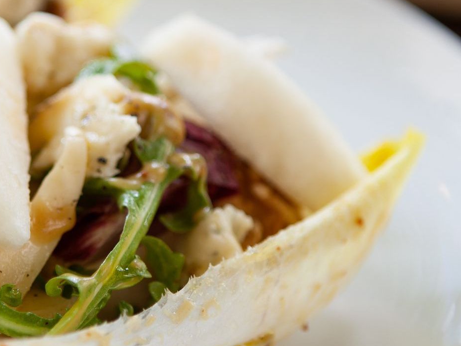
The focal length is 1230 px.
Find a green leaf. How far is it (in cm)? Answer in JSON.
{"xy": [134, 228], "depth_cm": 27.7}
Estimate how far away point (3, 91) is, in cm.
29.0
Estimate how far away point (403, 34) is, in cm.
40.5
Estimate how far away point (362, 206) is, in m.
0.29
